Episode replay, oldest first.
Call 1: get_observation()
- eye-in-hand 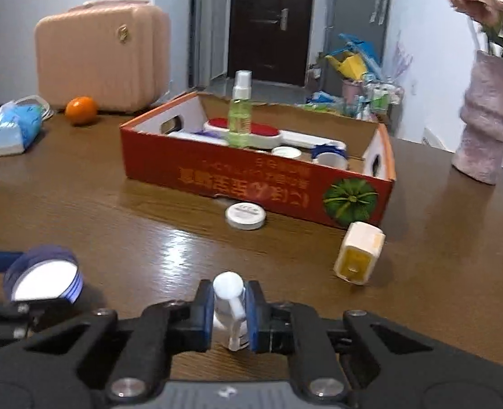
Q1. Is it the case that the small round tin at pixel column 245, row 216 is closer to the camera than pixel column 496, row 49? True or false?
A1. true

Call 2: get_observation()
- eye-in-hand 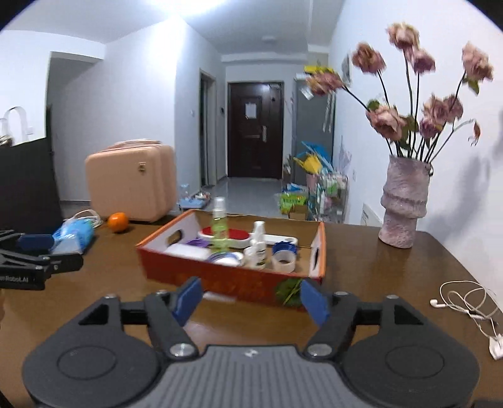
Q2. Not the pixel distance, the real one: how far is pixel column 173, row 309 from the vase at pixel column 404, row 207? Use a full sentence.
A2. The vector from pixel column 173, row 309 to the vase at pixel column 404, row 207 has a length of 0.566 m.

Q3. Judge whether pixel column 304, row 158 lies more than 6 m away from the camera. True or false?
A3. false

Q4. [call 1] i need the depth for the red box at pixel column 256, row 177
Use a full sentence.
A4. The camera sees the red box at pixel column 256, row 177 at a depth of 0.354 m.

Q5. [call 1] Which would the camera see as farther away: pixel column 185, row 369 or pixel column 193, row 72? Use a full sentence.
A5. Comparing how far pixel column 185, row 369 and pixel column 193, row 72 are from the camera, the farther is pixel column 193, row 72.

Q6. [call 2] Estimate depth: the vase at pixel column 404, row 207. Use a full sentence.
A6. The distance between the lens and the vase at pixel column 404, row 207 is 0.480 m.

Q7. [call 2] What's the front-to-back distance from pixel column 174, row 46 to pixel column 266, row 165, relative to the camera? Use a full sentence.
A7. Behind pixel column 174, row 46, at a greater camera distance, sits pixel column 266, row 165, by 2.540 m.

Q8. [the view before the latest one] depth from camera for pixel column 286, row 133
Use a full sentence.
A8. Looking through the camera, pixel column 286, row 133 is about 0.536 m away.

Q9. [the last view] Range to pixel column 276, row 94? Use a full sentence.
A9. The distance from the camera to pixel column 276, row 94 is 4.053 m.

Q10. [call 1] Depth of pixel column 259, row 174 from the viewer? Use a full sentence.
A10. The distance between the camera and pixel column 259, row 174 comes out to 0.351 m.

